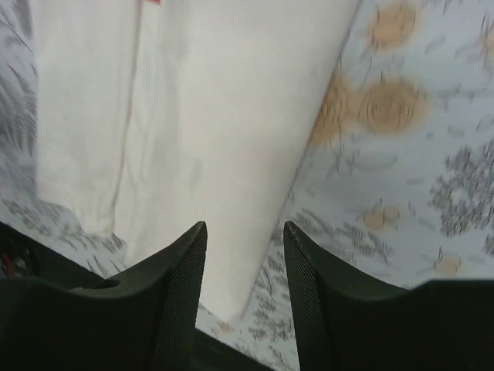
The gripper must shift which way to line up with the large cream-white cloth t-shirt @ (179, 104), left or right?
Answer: left
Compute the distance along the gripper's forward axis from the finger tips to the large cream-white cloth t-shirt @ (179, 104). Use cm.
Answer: approx. 10.6 centimetres
